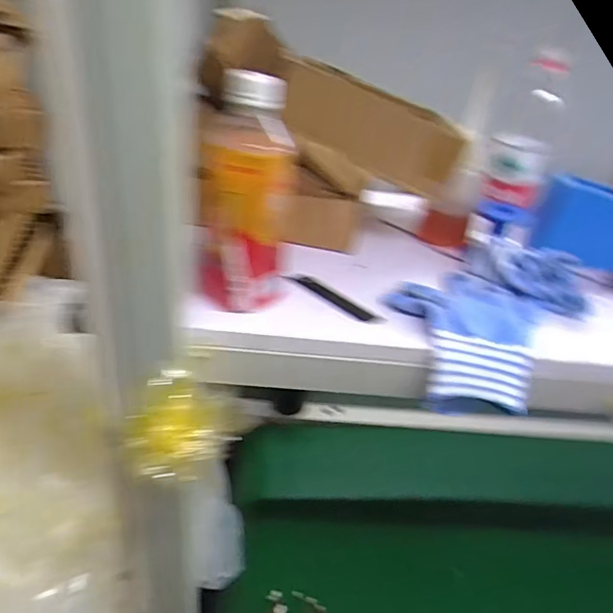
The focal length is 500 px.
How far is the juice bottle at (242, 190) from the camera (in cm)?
40.0
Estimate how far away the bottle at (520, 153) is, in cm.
58.0
